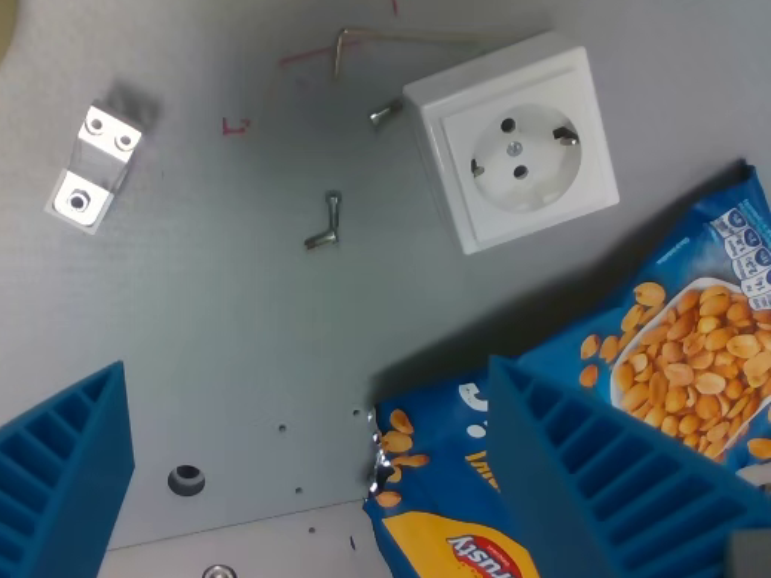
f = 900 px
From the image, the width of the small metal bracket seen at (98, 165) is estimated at 0.021 metres.
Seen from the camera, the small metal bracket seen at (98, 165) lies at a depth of 0.354 metres.
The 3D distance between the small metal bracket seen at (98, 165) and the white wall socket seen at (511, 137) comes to 0.161 metres.
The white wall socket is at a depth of 0.345 metres.
